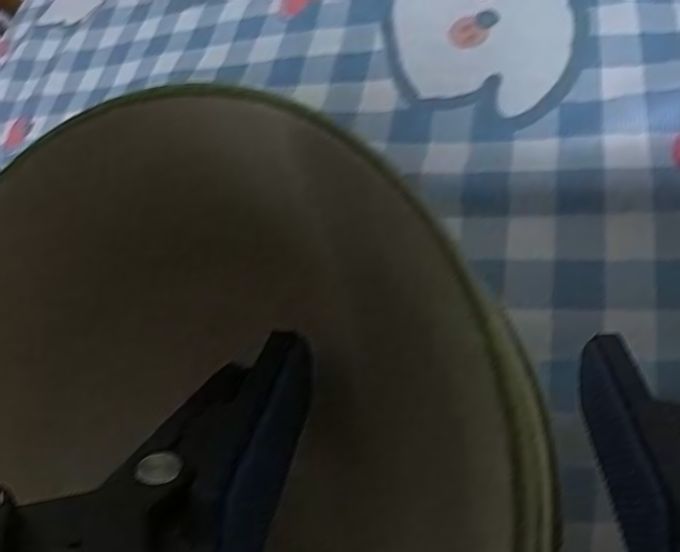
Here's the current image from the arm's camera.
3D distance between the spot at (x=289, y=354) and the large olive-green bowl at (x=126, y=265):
43 mm
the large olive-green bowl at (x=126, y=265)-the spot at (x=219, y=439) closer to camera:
the spot at (x=219, y=439)
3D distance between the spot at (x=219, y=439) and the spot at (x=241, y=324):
38 mm
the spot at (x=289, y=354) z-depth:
105 mm
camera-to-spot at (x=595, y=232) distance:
169 mm
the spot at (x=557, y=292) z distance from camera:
168 mm
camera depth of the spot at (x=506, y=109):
196 mm
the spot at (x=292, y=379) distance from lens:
104 mm
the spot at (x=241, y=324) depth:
123 mm
